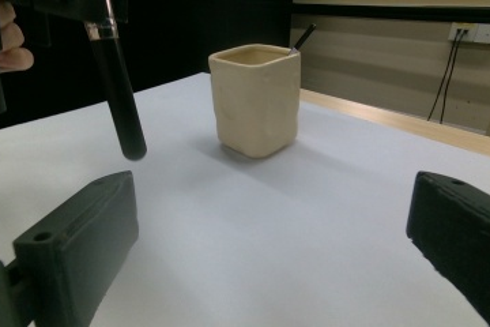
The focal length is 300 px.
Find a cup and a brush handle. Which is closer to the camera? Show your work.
Cup: at (255, 102), depth ≈ 29.7 cm
Brush handle: at (120, 102), depth ≈ 17.9 cm
Comparison: 17.9 < 29.7
Closer: brush handle
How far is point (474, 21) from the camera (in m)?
0.81
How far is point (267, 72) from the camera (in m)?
0.29
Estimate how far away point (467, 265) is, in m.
0.07
